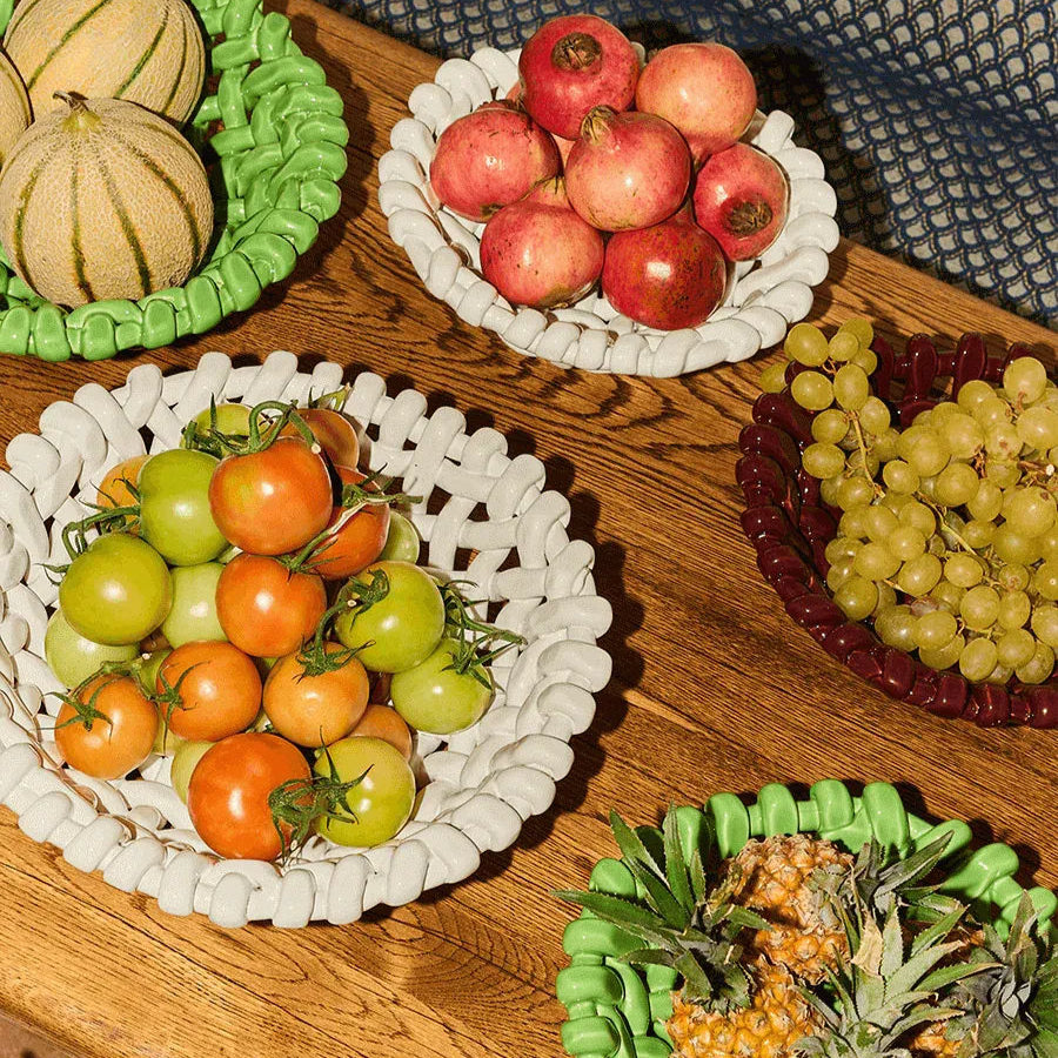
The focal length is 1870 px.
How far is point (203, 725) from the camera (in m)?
1.01
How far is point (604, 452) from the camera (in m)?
1.25
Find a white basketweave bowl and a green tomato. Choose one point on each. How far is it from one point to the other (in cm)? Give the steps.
White basketweave bowl: at (594, 316), depth ≈ 123.0 cm
Green tomato: at (179, 507), depth ≈ 101.9 cm
Gap in the image plane ≈ 26.6 cm
Depth gap = 123.0 - 101.9 = 21.1 cm
Distance = √(gap in the image plane² + depth gap²) = √(26.6² + 21.1²) = 34.0 cm
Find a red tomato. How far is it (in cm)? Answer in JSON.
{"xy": [242, 794], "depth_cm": 96.9}
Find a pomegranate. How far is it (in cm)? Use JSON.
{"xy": [490, 160], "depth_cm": 119.3}
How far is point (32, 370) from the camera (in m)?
1.23
